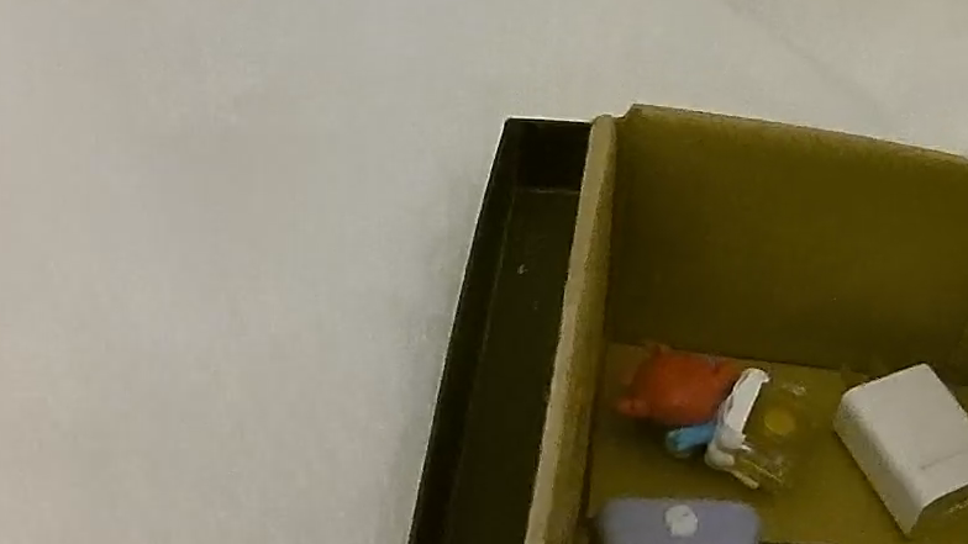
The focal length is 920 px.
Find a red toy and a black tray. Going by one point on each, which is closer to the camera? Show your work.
Red toy: pixel (671, 389), depth ≈ 25.0 cm
Black tray: pixel (478, 353), depth ≈ 29.3 cm
Comparison: 25.0 < 29.3
Closer: red toy
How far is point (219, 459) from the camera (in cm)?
27.8
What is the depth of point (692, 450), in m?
0.254
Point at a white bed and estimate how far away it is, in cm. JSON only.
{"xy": [52, 239], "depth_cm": 34.1}
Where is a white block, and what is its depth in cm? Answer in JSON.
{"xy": [916, 443], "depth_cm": 24.6}
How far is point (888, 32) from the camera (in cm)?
44.6
